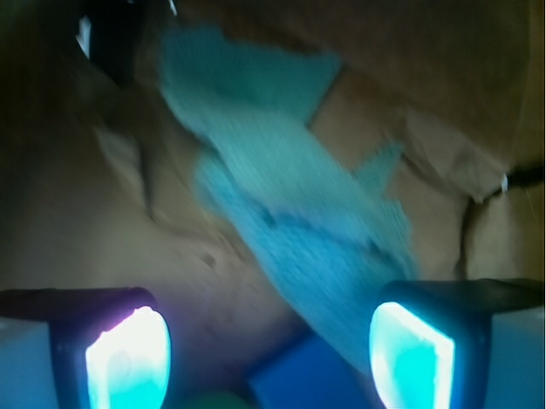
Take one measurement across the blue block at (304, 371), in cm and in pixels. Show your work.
True size ≈ 3.3 cm
Edges: (256, 371), (355, 371)
Size in the image = 355 − 256 = 99 px
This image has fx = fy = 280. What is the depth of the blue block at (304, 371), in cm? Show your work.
Depth = focal length × true size / size in the image = 280 × 3.3 / 99 = 9.3 cm
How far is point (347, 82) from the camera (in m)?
0.110
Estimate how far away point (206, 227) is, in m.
0.099
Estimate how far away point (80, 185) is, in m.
0.106
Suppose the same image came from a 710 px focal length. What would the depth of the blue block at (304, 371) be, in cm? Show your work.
Depth = focal length × true size / size in the image = 710 × 3.3 / 99 = 23.7 cm
